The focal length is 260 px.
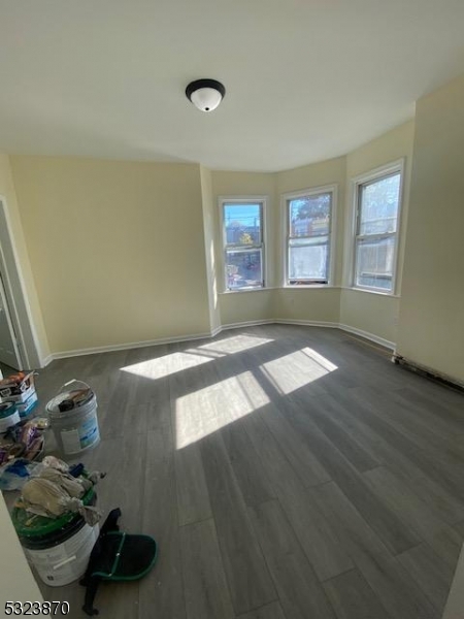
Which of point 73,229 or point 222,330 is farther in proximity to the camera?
point 222,330

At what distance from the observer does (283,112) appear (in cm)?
254

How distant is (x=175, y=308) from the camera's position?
13.5 ft

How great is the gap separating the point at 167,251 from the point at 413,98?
3.20 m

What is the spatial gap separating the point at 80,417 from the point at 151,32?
2475mm

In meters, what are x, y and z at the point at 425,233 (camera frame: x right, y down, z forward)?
(1.91, -0.75, 2.60)

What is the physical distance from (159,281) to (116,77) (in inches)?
95.1

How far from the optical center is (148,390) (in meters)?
2.77

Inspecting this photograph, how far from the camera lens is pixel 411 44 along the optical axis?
176 cm

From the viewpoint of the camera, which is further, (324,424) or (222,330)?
(222,330)

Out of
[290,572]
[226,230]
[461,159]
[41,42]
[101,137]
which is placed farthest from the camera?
[226,230]

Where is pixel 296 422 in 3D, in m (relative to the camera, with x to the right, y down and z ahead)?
(0.53, 0.92, 2.15)

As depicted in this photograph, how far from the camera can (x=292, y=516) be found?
1404mm

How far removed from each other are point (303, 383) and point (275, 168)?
11.1ft

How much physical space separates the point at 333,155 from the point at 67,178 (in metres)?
3.65

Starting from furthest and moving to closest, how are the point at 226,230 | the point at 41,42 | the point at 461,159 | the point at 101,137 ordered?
the point at 226,230
the point at 101,137
the point at 461,159
the point at 41,42

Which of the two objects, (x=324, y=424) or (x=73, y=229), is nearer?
(x=324, y=424)

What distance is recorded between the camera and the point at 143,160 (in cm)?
355

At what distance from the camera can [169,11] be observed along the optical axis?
142 cm

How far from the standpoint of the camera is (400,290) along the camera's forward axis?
308cm

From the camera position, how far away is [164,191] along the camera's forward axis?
373 cm

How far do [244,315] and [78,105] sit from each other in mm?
3531

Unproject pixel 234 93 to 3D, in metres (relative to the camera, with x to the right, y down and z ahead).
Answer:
(0.02, -1.78, 2.17)
